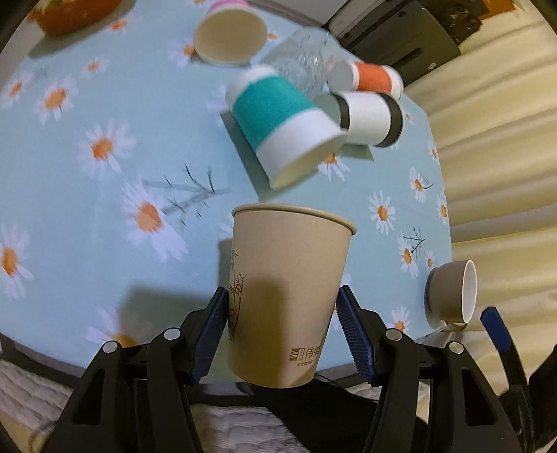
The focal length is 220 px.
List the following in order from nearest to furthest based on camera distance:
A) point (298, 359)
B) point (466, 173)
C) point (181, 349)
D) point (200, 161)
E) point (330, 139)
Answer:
1. point (181, 349)
2. point (298, 359)
3. point (330, 139)
4. point (200, 161)
5. point (466, 173)

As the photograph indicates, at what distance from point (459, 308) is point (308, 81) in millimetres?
339

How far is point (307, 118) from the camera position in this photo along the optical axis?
0.14 meters

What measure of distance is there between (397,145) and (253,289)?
33.9cm

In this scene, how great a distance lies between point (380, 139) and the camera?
0.22m

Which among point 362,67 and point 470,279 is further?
point 470,279

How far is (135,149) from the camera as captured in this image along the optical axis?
0.15 meters

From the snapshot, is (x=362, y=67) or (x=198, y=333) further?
(x=362, y=67)

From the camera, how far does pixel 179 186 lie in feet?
0.53

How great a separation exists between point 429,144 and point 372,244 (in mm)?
337

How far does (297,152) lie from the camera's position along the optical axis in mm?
139

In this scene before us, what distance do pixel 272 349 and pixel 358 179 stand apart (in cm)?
21.8

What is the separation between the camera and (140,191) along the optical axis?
0.15m

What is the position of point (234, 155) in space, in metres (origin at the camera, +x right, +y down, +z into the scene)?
(-0.038, -0.061, 0.186)

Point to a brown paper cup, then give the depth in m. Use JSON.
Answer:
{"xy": [287, 297], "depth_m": 0.092}

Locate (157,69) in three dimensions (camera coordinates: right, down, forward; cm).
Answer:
(-12.3, -16.0, 16.2)

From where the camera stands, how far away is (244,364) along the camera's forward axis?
0.09m

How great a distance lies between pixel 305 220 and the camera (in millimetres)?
94
